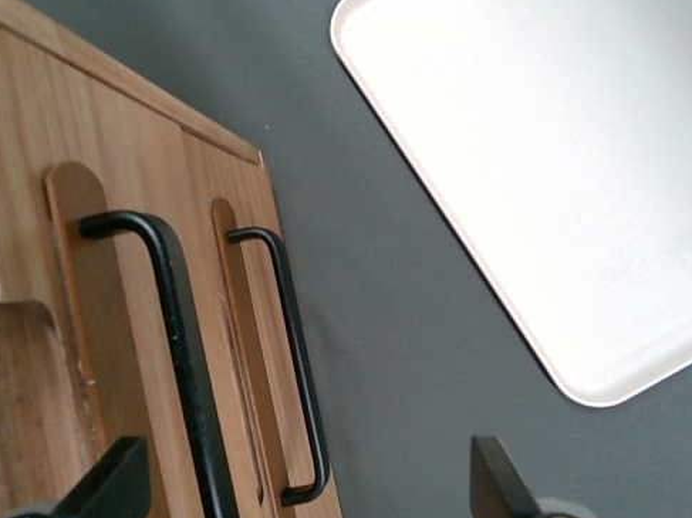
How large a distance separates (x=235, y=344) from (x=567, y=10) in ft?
1.148

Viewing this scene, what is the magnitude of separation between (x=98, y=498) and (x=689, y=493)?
44.9 cm

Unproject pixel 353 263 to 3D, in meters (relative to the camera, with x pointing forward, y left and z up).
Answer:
(0.453, -0.006, -0.003)

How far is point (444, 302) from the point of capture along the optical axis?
0.440 meters

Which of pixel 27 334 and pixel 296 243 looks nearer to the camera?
pixel 27 334

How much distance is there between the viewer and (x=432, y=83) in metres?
0.436

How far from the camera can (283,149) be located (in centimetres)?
45.9

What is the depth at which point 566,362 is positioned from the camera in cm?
42.4

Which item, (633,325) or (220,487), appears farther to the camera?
(633,325)

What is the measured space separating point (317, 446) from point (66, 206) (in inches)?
8.10

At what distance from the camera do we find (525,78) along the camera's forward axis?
0.424 m

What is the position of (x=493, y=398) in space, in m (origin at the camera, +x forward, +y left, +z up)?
(0.435, -0.117, -0.111)

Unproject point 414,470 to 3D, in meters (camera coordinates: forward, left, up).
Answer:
(0.448, -0.056, -0.173)

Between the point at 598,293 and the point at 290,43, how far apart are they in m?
0.318

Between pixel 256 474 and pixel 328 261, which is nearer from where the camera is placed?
pixel 256 474

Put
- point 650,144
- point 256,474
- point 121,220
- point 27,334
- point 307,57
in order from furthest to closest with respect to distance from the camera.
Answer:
point 307,57 > point 650,144 > point 256,474 > point 121,220 > point 27,334

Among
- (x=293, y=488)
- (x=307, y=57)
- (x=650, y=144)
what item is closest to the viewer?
(x=293, y=488)

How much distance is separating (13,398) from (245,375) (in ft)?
0.551

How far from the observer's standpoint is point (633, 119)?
1.350 ft

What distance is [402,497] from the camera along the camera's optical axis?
17.72 inches

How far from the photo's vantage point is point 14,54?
0.174 m

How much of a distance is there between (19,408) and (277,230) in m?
0.309

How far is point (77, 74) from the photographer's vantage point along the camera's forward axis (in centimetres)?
20.9
